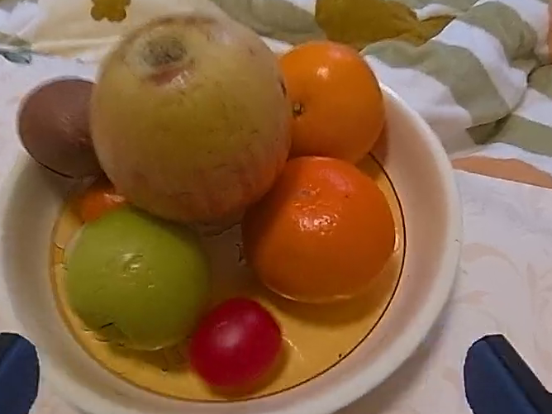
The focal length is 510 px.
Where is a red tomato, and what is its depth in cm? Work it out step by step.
Location: (235, 346)
Edges: (202, 378), (269, 312)
Apparent span = √((269 − 202)² + (378 − 312)²) = 94 px
Physical span ≈ 3.4 cm
Depth = focal length × physical span / apparent span = 510 × 3.4 / 94 = 18.4 cm
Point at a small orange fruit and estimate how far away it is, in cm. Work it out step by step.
Location: (318, 238)
Edges: (274, 291), (368, 176)
Apparent span = √((368 − 274)² + (291 − 176)²) = 149 px
Physical span ≈ 5.6 cm
Depth = focal length × physical span / apparent span = 510 × 5.6 / 149 = 19.2 cm
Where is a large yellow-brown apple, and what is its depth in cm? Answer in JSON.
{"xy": [189, 104], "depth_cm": 14.4}
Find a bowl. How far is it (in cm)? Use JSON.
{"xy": [414, 159], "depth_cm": 22.0}
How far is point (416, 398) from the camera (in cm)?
18.0
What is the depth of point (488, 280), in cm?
20.7
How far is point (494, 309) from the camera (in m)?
0.20
